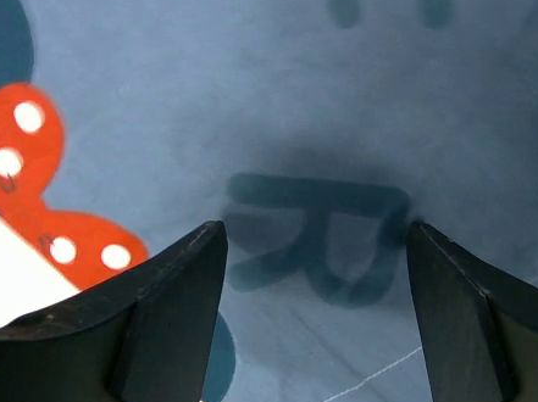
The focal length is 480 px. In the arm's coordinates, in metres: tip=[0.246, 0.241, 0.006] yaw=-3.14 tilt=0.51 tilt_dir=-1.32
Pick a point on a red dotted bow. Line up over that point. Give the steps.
Red dotted bow: pixel (32, 179)
Going straight down, the gripper lands at: (314, 230)
Error right in the image ≈ -0.094 m
Error up in the image ≈ 0.013 m
Image right, in the arm's axes = (cos(yaw), sin(yaw)) = (cos(-3.14), sin(-3.14)) = (-1.000, -0.002)
Image up, in the arm's axes = (-sin(yaw), cos(yaw)) = (0.002, -1.000)
Move = error right × image right + error up × image up = -0.094 × (-1.000, -0.002) + 0.013 × (0.002, -1.000) = (0.094, -0.013) m
New position = tip + move = (0.246, 0.241) + (0.094, -0.013) = (0.340, 0.228) m
Length of the move = √(0.094² + (-0.013)²) = 0.095 m
Lined up before the move (within 0.02 m)? 0.095 ≥ 0.02, so no
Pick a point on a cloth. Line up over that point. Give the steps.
Cloth: pixel (477, 57)
Going straight down, the gripper lands at: (314, 230)
Error right in the image ≈ 0.044 m
Error up in the image ≈ 0.054 m
Image right, in the arm's axes = (cos(yaw), sin(yaw)) = (cos(-3.14), sin(-3.14)) = (-1.000, -0.002)
Image up, in the arm's axes = (-sin(yaw), cos(yaw)) = (0.002, -1.000)
Move = error right × image right + error up × image up = 0.044 × (-1.000, -0.002) + 0.054 × (0.002, -1.000) = (-0.044, -0.054) m
New position = tip + move = (0.246, 0.241) + (-0.044, -0.054) = (0.202, 0.187) m
Length of the move = √((-0.044)² + (-0.054)²) = 0.070 m
Lined up before the move (within 0.02 m)? 0.070 ≥ 0.02, so no
